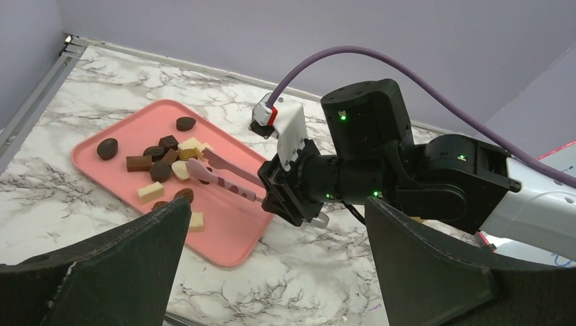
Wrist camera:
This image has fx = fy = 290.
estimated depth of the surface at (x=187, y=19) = 63 centimeters
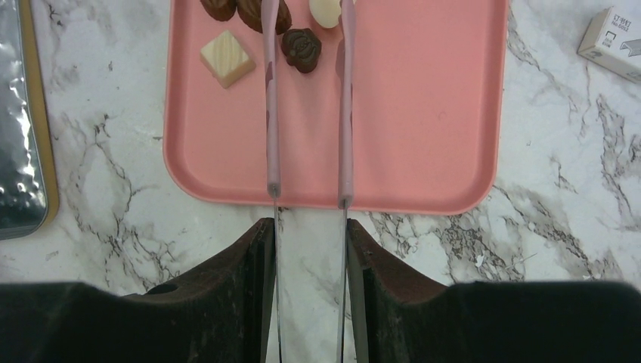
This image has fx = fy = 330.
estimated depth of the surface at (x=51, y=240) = 21 centimeters
